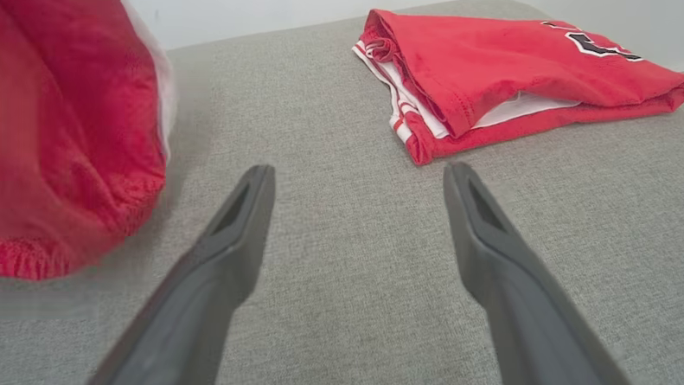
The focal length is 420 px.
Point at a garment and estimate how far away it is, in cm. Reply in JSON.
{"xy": [495, 81], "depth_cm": 25.9}
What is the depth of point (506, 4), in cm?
52.6
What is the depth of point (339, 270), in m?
0.214
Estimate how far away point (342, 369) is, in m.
0.180
